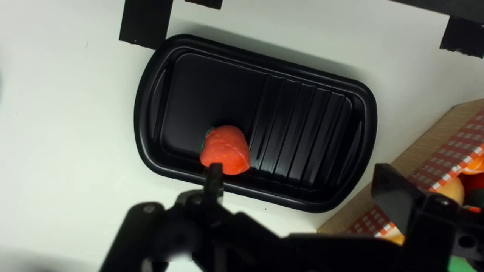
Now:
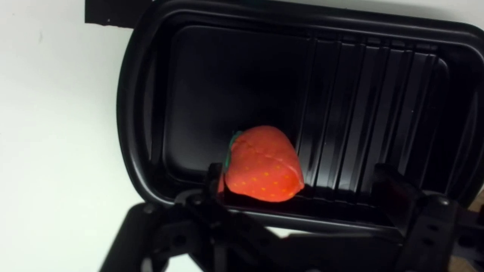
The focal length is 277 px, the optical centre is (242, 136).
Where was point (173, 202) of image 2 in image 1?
[164, 168]
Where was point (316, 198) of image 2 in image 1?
[259, 177]
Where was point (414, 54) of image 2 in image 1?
[331, 92]
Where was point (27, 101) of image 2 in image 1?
[69, 86]
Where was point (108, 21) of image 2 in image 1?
[135, 41]
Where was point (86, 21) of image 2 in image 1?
[119, 38]
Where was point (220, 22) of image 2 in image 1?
[209, 55]
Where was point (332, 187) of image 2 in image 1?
[271, 172]
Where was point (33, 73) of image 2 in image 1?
[77, 68]
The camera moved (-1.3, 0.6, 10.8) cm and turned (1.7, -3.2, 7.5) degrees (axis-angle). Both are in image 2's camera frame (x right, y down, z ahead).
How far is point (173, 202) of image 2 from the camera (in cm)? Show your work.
In image 1: (164, 168)
Lens distortion: small
Without the rotation = (164, 168) rotated by (-1.7, 3.2, -7.5) degrees = (185, 185)
Disparity in y = 185 - 202 = -17 px
Pixels from centre = 185 - 136 = 49 px
Depth = (focal length × move down - pixels from centre × move ahead) / disparity = (277 × 0.6 - 49 × 10.8) / (-17) = (166.2 - 529.2) / (-17) = -363 / (-17) = 21.4 cm
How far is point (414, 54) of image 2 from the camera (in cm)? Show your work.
In image 1: (331, 92)
Lens distortion: small
Without the rotation = (331, 92) rotated by (-1.7, 3.2, -7.5) degrees = (342, 87)
Disparity in x = 342 - 414 = -72 px
Pixels from centre = 342 - 242 = 100 px
Depth = (focal length × move right - pixels from centre × move ahead) / disparity = (277 × (-1.3) - 100 × 10.8) / (-72) = (-360.1 - 1080) / (-72) = -1440.1 / (-72) = 20.0 cm
